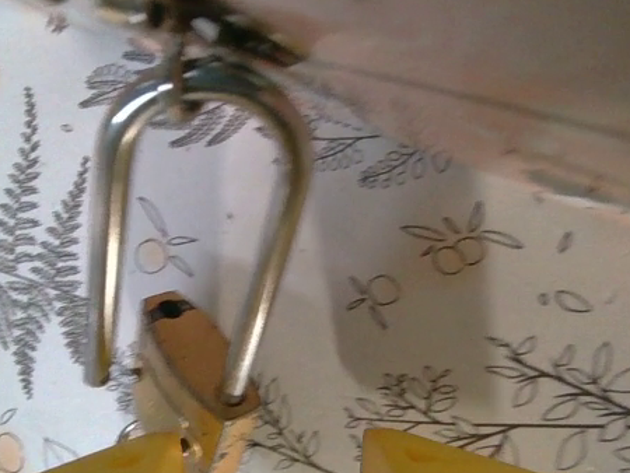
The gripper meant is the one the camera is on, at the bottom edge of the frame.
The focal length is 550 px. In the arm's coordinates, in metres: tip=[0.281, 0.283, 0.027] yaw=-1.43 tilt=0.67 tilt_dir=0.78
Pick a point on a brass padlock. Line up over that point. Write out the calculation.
Brass padlock: pixel (195, 391)
Going straight down, the gripper lands at: (303, 438)
Gap right in the picture ≈ -0.015 m
Gap up in the picture ≈ 0.010 m
Picture right, in the arm's axes = (cos(yaw), sin(yaw)) = (cos(-1.43), sin(-1.43)) = (0.140, -0.990)
Picture up, in the arm's axes = (-sin(yaw), cos(yaw)) = (0.990, 0.140)
Move = gap right * picture right + gap up * picture up = -0.015 * (0.140, -0.990) + 0.010 * (0.990, 0.140) = (0.008, 0.016) m
Goal = tip + move = (0.281, 0.283) + (0.008, 0.016) = (0.289, 0.299) m
Distance to move = sqrt(0.008^2 + 0.016^2) = 0.018 m
Lined up before moving (within 0.02 m)? 0.018 < 0.02, so yes
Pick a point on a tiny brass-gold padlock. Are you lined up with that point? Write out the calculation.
Tiny brass-gold padlock: pixel (182, 344)
Going straight down, the gripper lands at: (303, 438)
Gap right in the picture ≈ -0.021 m
Gap up in the picture ≈ 0.018 m
Picture right, in the arm's axes = (cos(yaw), sin(yaw)) = (cos(-1.43), sin(-1.43)) = (0.140, -0.990)
Picture up, in the arm's axes = (-sin(yaw), cos(yaw)) = (0.990, 0.140)
Move = gap right * picture right + gap up * picture up = -0.021 * (0.140, -0.990) + 0.018 * (0.990, 0.140) = (0.015, 0.023) m
Goal = tip + move = (0.281, 0.283) + (0.015, 0.023) = (0.296, 0.306) m
Distance to move = sqrt(0.015^2 + 0.023^2) = 0.027 m
Lined up (within 0.02 m)? 0.027 >= 0.02, so no
